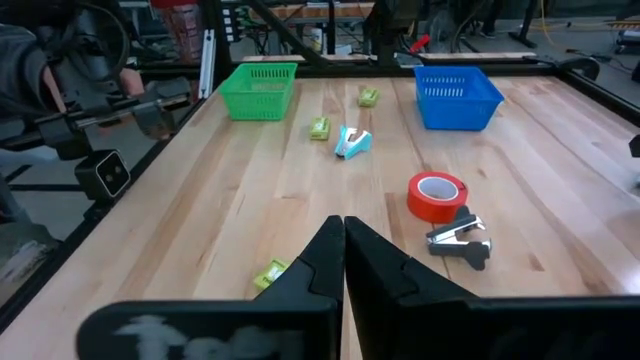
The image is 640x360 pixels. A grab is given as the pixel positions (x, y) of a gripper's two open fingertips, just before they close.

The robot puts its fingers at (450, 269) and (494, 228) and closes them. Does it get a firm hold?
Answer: Yes

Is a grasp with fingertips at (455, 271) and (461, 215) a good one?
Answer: Yes

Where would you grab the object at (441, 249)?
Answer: [[419, 226], [500, 273]]

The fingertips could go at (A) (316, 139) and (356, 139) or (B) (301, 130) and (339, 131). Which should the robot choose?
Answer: B

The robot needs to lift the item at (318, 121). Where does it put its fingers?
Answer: [[305, 130], [335, 130]]

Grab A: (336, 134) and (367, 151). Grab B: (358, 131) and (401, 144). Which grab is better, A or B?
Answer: A

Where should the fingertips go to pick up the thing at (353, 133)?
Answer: [[336, 135], [365, 152]]

